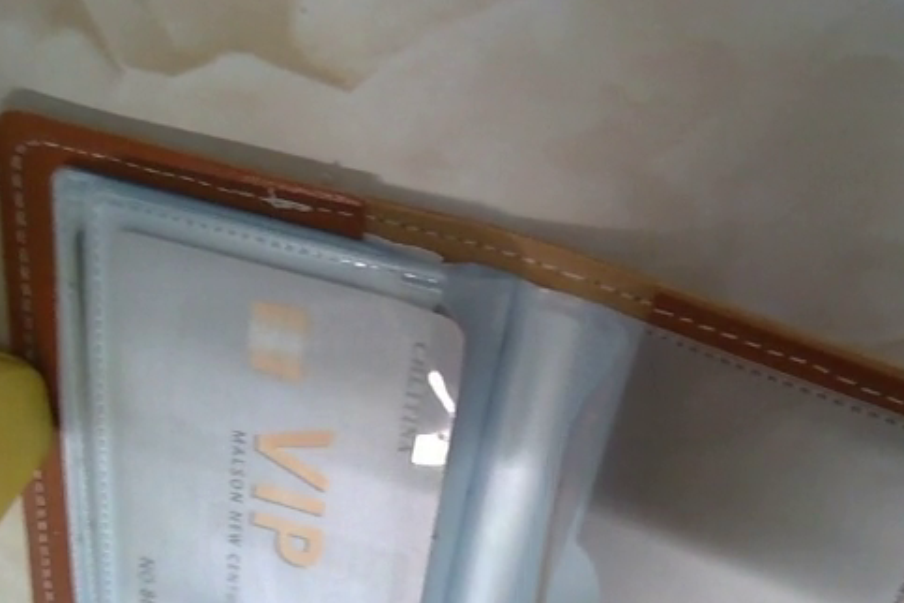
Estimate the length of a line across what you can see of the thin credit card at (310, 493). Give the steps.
Physical size ~ 6.0 cm
Edge pixels: (95, 460), (434, 512)
Size in the image = sqrt((434 - 95)**2 + (512 - 460)**2) = 343 px
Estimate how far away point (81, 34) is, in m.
0.10
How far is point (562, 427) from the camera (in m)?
0.11
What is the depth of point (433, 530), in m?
0.12
